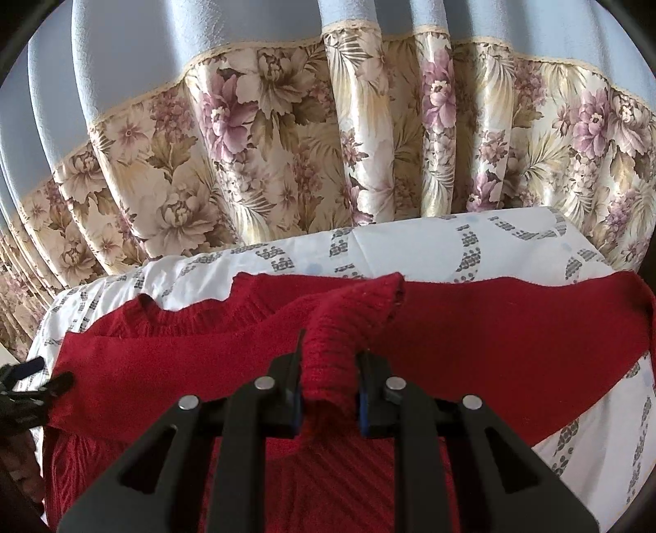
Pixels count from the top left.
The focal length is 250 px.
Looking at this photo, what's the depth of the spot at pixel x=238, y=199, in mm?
~346 mm
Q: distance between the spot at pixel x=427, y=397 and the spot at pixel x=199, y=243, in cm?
~50.1 cm
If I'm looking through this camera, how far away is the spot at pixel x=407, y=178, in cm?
~43.7 cm
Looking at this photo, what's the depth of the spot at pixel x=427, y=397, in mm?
~70 mm
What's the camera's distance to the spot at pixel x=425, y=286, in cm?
~17.8 cm
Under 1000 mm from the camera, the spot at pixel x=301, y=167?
yes
